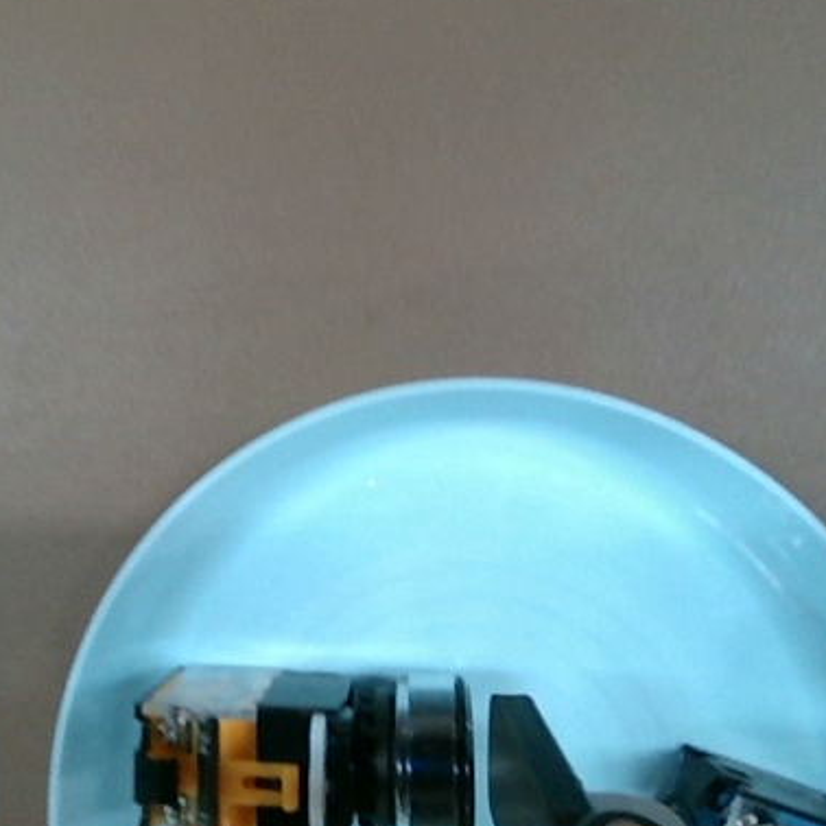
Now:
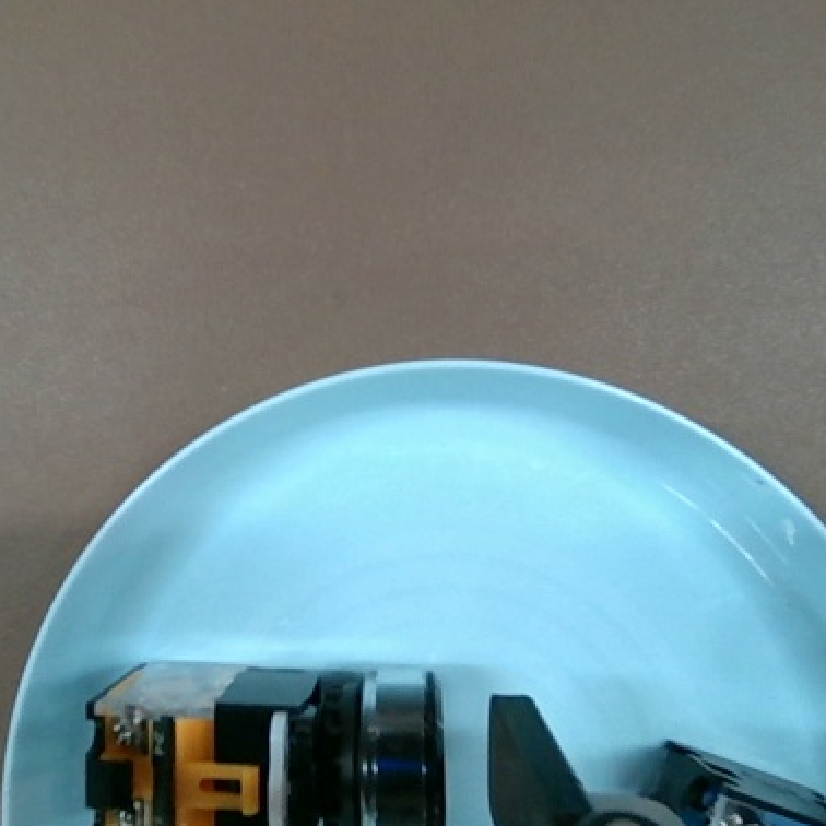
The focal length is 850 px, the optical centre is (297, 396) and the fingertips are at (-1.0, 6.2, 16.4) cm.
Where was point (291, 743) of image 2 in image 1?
[330, 743]
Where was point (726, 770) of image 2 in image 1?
[741, 772]
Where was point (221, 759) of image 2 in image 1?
[263, 758]
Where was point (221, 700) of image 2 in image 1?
[262, 702]
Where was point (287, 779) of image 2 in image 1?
[326, 777]
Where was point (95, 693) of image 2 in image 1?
[140, 695]
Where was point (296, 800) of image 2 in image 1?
[334, 797]
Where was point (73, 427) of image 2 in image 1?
[115, 438]
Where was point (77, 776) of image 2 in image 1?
[125, 773]
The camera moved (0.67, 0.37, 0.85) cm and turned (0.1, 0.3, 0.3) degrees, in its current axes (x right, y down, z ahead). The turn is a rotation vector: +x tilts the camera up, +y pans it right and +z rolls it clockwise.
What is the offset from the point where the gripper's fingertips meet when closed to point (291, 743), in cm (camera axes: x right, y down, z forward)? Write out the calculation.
Match in image 1: (330, 743)
Lens distortion: small
Without the rotation = (330, 743) rotated by (-0.1, -0.3, -0.3) degrees = (327, 744)
Parallax in x = 327 - 291 = 36 px
Pixels from centre = 327 - 297 = 30 px
Depth = (focal length · move right - pixels from centre · move ahead) / parallax = (850 · 0.67 - 30 · 0.85) / 36 = (569.5 - 25.5) / 36 = 544 / 36 = 15.1 cm
Right of the camera = (x - centre x) · depth / focal length = (291 - 297) · 15.1 / 850 = -0.1 cm
Down from the camera = (y - centre y) · depth / focal length = (743 - 396) · 15.1 / 850 = 6.2 cm
From the fingertips = (right, down, depth) - fingertips = (-0.1, 6.2, 15.1) - (-1.0, 6.2, 16.4) = (0.9, 0.0, -1.3) cm
Between the fingers? yes
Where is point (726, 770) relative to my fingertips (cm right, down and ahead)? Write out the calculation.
Match in image 1: (741, 772)
Lens distortion: small
Without the rotation = (741, 772) rotated by (-0.1, -0.3, -0.3) degrees = (738, 770)
Parallax in x = 738 - 726 = 12 px
Pixels from centre = 738 - 297 = 441 px
Depth = (focal length · move right - pixels from centre · move ahead) / parallax = (850 · 0.67 - 441 · 0.85) / 12 = (569.5 - 374.85) / 12 = 194.65 / 12 = 16.2 cm
Right of the camera = (x - centre x) · depth / focal length = (726 - 297) · 16.2 / 850 = 8.2 cm
Down from the camera = (y - centre y) · depth / focal length = (770 - 396) · 16.2 / 850 = 7.1 cm
From the fingertips = (right, down, depth) - fingertips = (8.2, 7.1, 16.2) - (-1.0, 6.2, 16.4) = (9.2, 0.9, -0.2) cm
Between the fingers? no
